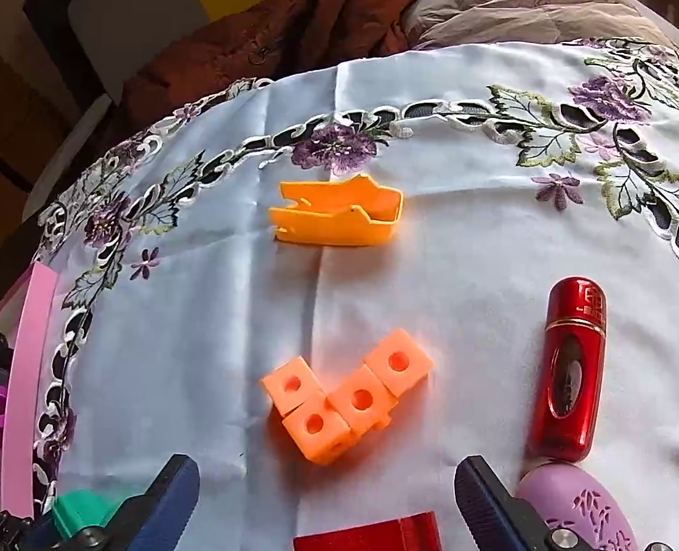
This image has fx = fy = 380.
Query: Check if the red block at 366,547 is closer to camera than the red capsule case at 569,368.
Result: yep
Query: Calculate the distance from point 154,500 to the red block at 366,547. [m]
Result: Approximately 0.065 metres.
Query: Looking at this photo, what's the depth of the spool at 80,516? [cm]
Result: Roughly 12.5 centimetres from the viewpoint.
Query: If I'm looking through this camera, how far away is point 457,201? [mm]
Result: Approximately 195 millimetres.
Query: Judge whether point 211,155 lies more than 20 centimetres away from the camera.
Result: yep
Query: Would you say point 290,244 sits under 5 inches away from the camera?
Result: nope
